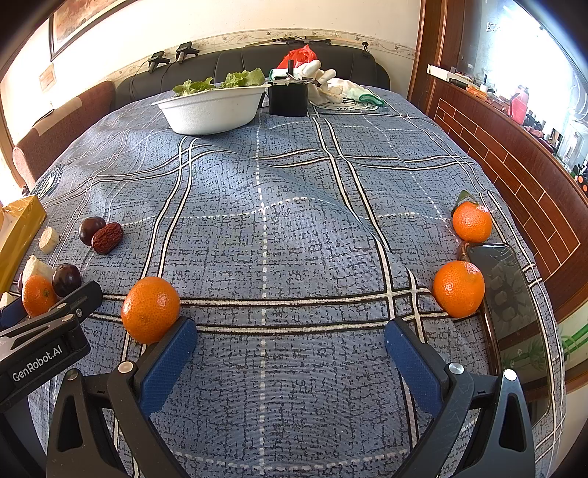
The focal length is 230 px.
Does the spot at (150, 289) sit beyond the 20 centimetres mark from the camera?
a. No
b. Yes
a. No
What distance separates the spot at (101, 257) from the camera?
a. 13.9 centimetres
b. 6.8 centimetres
a. 13.9 centimetres
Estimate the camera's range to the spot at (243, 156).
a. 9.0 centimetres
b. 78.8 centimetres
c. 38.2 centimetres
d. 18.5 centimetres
d. 18.5 centimetres
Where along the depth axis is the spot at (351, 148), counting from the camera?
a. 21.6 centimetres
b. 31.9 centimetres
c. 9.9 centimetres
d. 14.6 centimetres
a. 21.6 centimetres
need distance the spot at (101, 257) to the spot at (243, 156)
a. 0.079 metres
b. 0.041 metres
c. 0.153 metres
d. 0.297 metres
c. 0.153 metres
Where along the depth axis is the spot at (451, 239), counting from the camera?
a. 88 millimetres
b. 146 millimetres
b. 146 millimetres
